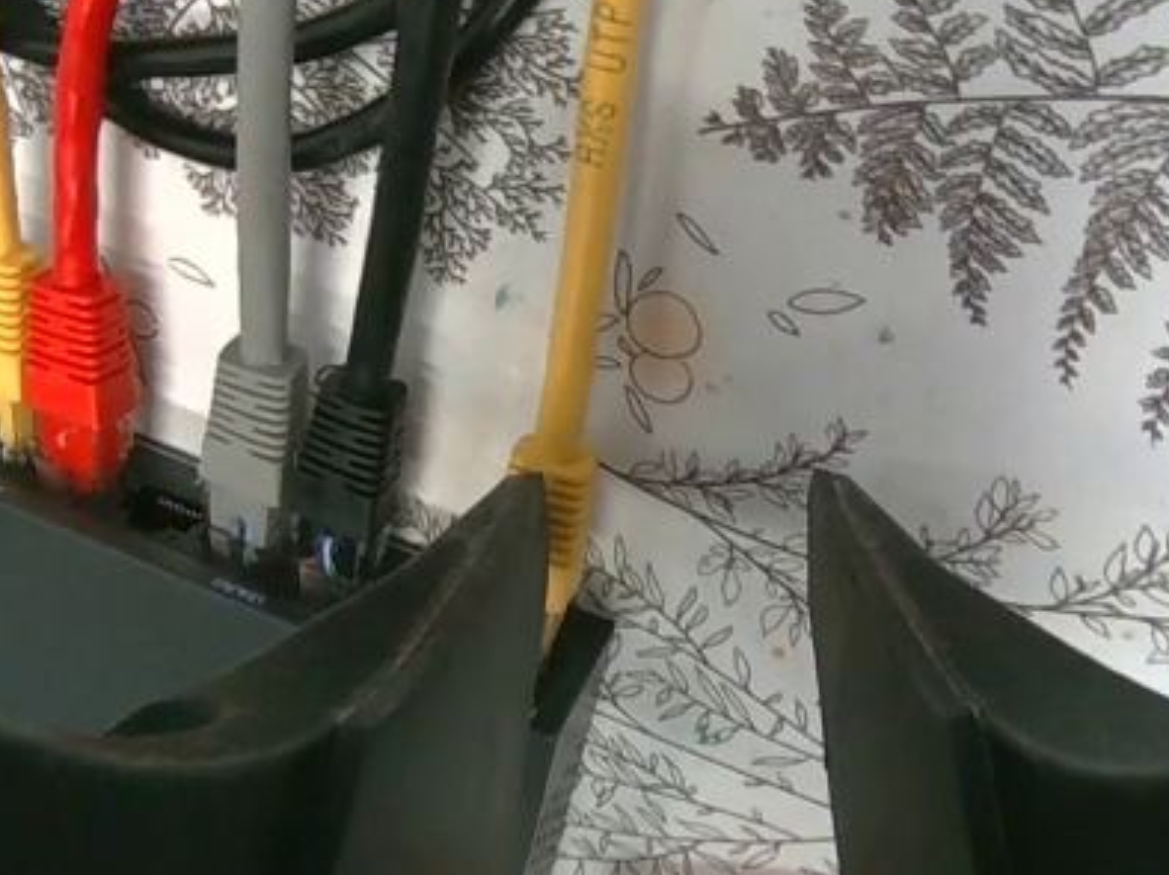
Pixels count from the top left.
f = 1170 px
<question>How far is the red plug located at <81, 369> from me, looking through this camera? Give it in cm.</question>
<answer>approximately 16.6 cm</answer>
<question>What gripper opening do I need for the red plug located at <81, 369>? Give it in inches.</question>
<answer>approximately 0.6 in</answer>
